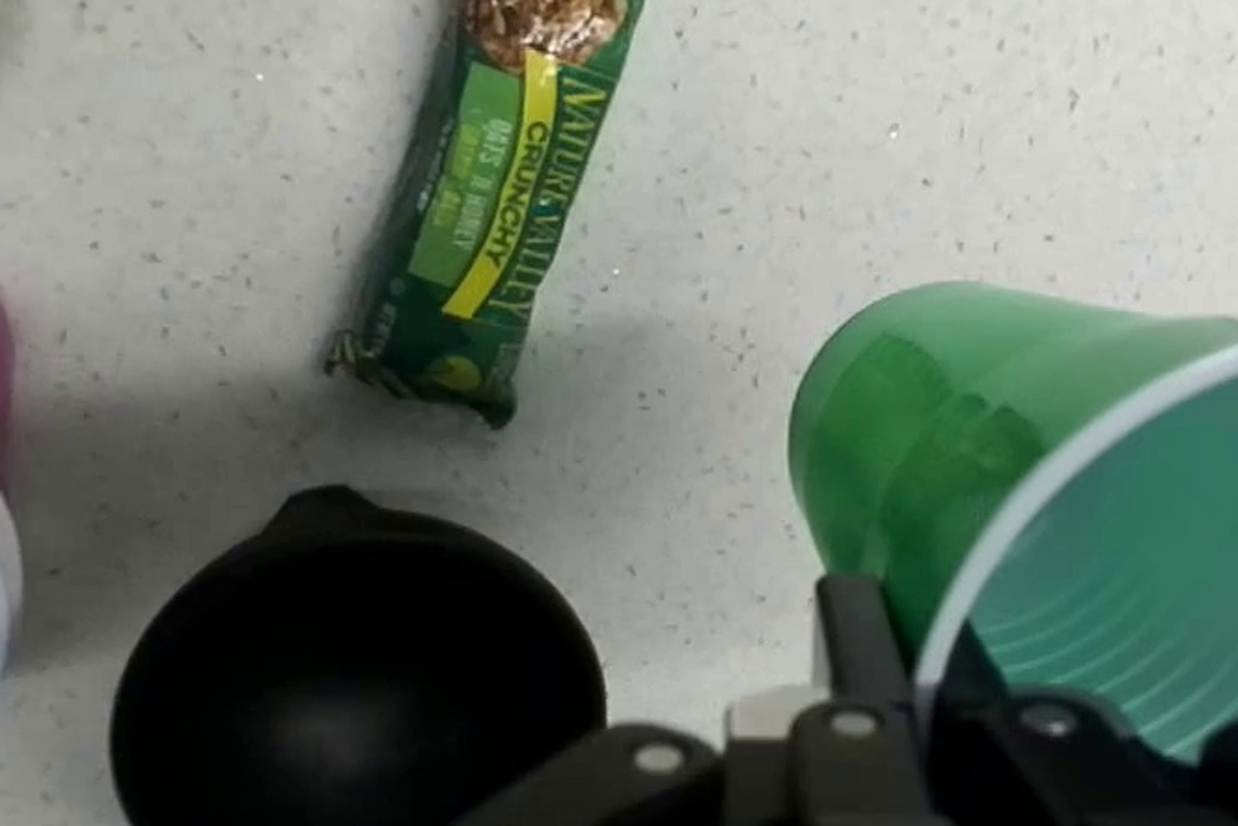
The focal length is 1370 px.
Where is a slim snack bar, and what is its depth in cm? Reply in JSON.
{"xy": [498, 161], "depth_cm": 32.6}
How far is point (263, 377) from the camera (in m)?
0.362
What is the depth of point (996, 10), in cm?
36.1
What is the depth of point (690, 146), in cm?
35.9
